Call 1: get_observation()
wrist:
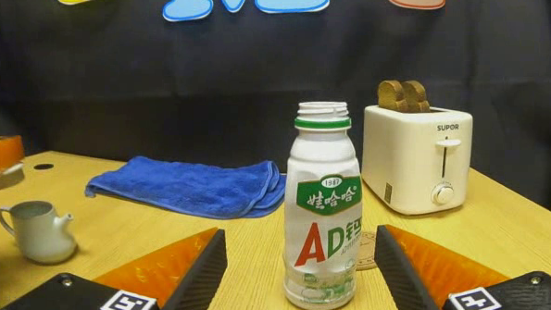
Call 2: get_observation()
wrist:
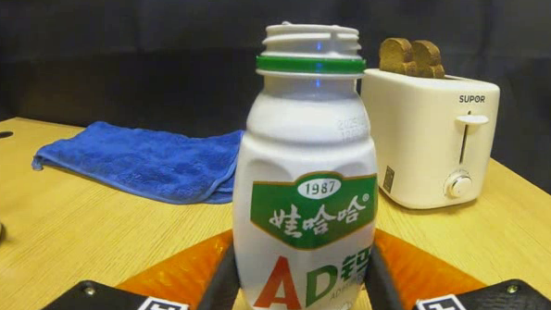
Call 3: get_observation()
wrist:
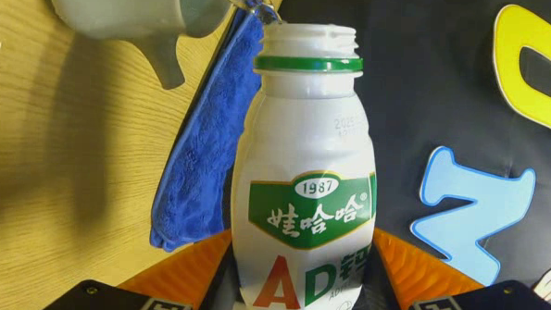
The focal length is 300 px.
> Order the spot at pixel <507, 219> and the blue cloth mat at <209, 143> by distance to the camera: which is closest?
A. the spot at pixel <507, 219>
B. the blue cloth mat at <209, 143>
B
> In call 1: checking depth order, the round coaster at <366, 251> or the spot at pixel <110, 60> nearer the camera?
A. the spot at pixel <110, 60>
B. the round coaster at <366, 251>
B
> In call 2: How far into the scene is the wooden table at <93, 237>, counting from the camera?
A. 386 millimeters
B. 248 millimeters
B
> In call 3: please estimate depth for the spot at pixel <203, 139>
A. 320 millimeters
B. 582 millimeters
A
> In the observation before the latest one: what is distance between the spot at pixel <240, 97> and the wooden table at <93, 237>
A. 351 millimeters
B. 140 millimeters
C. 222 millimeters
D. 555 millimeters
A
